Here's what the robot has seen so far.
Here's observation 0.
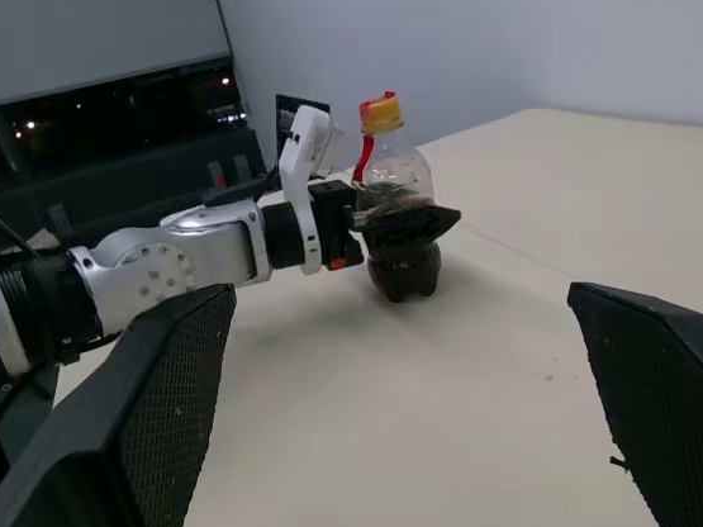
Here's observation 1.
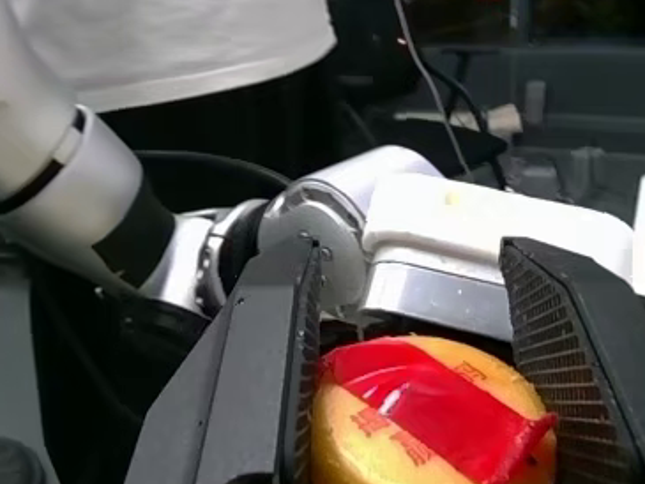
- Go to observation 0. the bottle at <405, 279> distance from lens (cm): 39.4
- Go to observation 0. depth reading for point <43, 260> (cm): 28.9
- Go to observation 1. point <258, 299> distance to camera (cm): 8.0
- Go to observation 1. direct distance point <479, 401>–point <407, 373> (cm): 1.0
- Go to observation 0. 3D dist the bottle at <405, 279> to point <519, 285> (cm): 8.9
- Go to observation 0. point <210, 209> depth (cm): 34.7
